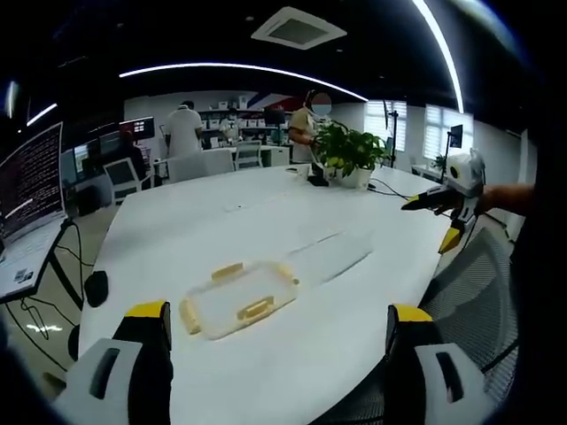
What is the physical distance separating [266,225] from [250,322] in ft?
1.026

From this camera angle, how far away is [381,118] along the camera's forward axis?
4625mm

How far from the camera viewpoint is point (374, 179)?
111.2cm

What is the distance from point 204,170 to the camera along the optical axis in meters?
1.117

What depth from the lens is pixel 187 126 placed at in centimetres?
210.6

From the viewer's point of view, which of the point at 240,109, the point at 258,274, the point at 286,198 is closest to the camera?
the point at 258,274

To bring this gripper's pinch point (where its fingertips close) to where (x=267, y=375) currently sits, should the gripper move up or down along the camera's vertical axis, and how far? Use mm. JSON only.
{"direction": "down", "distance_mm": 142}

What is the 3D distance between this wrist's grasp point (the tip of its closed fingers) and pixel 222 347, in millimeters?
165

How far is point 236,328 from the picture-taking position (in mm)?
233

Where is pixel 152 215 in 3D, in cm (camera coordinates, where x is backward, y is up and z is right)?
(-57.5, 1.0, -46.8)

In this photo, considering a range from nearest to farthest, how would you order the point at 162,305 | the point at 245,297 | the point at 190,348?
the point at 162,305 < the point at 190,348 < the point at 245,297

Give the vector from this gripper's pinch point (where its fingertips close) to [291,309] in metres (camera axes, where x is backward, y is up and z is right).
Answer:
(-0.146, -0.092, 0.019)

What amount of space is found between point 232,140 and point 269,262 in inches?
180.27

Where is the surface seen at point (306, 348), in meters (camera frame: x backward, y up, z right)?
(-0.207, -0.174, 0.035)

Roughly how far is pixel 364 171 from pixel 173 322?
89.9cm

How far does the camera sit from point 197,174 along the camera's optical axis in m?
1.094

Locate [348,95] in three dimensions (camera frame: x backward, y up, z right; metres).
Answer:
(-5.132, 4.242, 2.351)

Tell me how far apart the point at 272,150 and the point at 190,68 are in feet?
11.475

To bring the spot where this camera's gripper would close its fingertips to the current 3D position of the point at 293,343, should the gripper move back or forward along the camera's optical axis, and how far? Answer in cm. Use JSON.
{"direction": "forward", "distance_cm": 9.1}

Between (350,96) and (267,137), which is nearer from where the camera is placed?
(267,137)

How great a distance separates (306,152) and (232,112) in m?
4.616

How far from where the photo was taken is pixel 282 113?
13.381ft

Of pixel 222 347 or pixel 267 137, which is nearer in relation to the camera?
pixel 222 347

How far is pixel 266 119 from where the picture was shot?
13.442 ft

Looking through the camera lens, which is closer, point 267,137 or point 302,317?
point 302,317

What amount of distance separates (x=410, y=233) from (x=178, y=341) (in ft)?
2.091

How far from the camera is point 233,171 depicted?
4.048 ft
